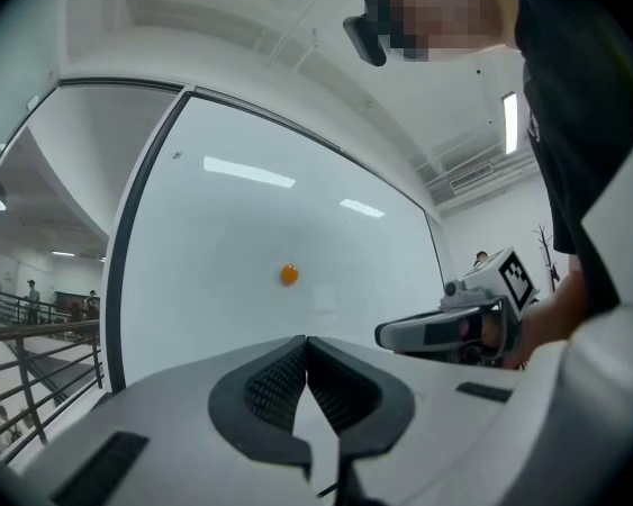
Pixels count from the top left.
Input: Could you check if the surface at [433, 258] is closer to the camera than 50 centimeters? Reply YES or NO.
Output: NO
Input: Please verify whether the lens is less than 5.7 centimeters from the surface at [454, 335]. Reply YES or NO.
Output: NO
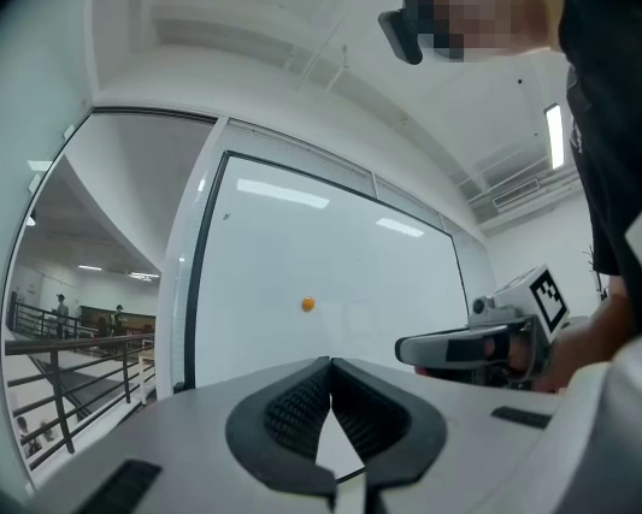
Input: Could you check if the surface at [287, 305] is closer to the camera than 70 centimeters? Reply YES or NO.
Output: YES
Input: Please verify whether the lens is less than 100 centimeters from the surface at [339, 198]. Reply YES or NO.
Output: YES
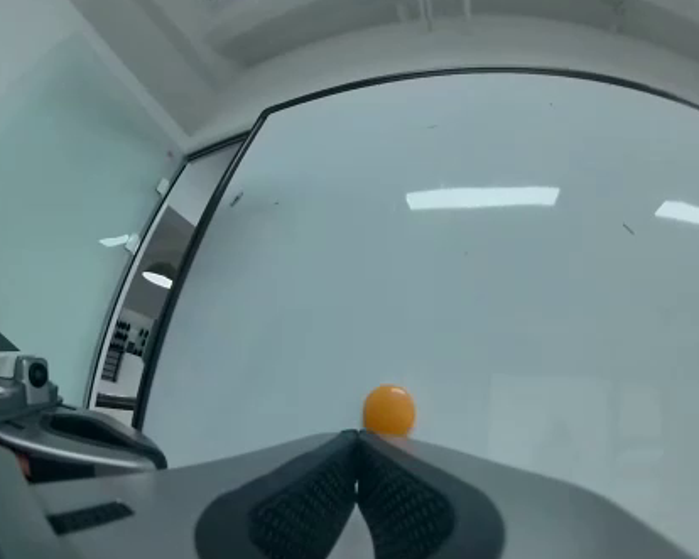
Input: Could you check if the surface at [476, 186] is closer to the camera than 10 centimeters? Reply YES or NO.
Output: NO
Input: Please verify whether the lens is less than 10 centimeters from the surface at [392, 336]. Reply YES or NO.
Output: NO
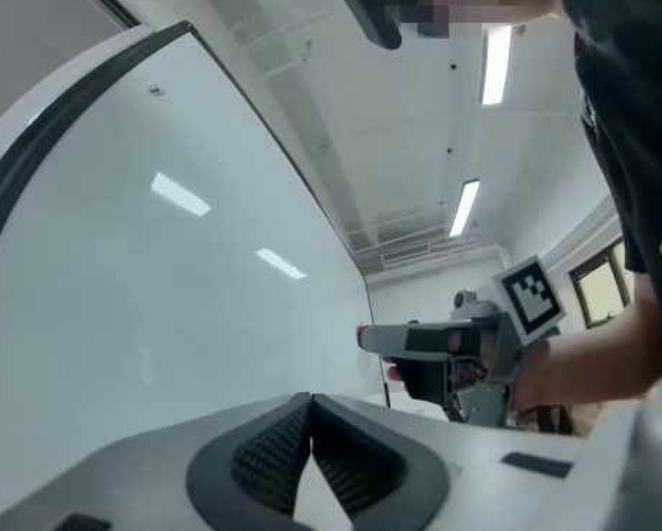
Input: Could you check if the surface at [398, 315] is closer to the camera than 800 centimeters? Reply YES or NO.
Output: YES
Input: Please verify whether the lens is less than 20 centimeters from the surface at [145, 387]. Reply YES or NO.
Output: YES
